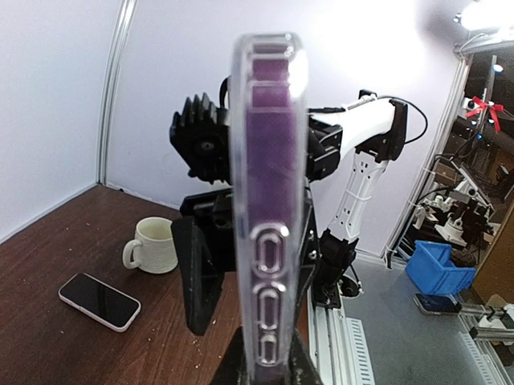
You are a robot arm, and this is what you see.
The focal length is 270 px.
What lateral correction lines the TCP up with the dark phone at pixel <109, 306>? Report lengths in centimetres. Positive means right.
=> -27.1
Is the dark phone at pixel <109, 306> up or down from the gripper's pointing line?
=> down
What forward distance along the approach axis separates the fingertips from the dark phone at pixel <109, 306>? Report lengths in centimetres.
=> 21.6
